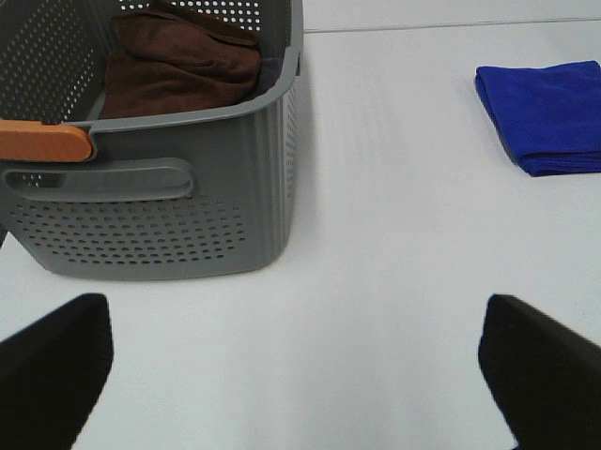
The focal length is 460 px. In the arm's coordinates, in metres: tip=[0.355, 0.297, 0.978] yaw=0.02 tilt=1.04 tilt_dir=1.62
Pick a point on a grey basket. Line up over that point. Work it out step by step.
Grey basket: pixel (160, 197)
Spot straight below the gripper: below the picture
Error right in the picture ≈ -0.092 m
Error up in the picture ≈ 0.142 m
Picture right, in the arm's axes = (cos(yaw), sin(yaw)) = (cos(0.02), sin(0.02)) = (1.000, 0.020)
Picture up, in the arm's axes = (-sin(yaw), cos(yaw)) = (-0.020, 1.000)
Move = error right · picture right + error up · picture up = -0.092 · (1.000, 0.020) + 0.142 · (-0.020, 1.000) = (-0.095, 0.140) m
Target = tip + move = (0.355, 0.297) + (-0.095, 0.140) = (0.260, 0.437) m
Distance to move = √((-0.095)² + 0.140²) = 0.169 m
Lined up before moving (within 0.02 m)? 0.169 ≥ 0.02, so no
